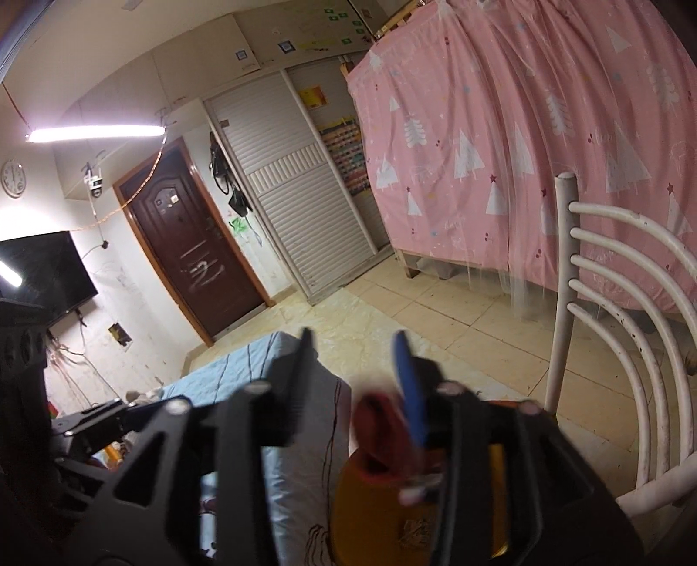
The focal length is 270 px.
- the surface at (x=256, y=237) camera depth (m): 2.56
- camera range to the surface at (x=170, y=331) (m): 2.32
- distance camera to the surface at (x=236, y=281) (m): 2.63
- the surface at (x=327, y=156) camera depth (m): 2.09
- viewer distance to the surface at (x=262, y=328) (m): 2.38
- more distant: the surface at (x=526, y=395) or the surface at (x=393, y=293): surface at (x=393, y=293)
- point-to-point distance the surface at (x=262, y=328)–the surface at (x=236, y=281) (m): 0.63
